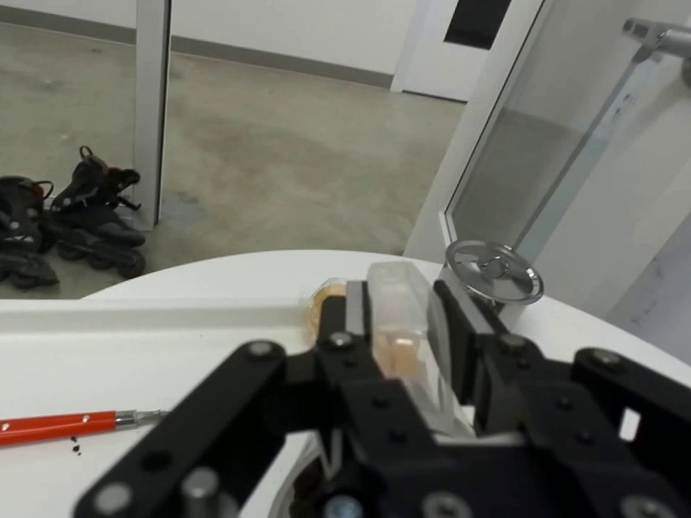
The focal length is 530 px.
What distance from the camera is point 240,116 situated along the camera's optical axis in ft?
8.532

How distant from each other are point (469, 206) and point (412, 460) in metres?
1.238

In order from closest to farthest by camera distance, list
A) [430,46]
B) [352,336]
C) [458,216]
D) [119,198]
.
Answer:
[352,336], [458,216], [119,198], [430,46]

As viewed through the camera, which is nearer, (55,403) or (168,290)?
(55,403)

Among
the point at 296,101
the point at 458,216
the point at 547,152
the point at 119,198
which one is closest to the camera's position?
the point at 547,152

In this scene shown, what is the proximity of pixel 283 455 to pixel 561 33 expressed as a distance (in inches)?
44.42

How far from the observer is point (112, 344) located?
420 mm

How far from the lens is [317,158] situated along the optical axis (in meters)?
2.427

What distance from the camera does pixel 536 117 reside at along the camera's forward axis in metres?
1.080

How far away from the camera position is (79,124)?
2.098 m

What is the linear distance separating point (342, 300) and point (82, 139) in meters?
2.164

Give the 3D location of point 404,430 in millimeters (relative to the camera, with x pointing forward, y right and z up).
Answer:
(91, 10, -29)

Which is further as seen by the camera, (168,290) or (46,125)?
(46,125)

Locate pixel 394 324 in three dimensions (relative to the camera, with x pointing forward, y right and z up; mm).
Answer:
(147, 13, -18)

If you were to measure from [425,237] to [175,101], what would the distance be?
5.504ft

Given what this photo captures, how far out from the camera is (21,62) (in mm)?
2435

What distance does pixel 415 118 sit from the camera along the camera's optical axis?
3.168 meters

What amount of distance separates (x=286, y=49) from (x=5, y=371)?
3.259 metres

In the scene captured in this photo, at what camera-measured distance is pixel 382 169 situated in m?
2.503

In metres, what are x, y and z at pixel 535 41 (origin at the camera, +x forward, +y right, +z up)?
(1.126, 0.387, 0.448)

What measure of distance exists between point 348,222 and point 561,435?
77.47 inches

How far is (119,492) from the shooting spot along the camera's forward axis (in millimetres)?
77
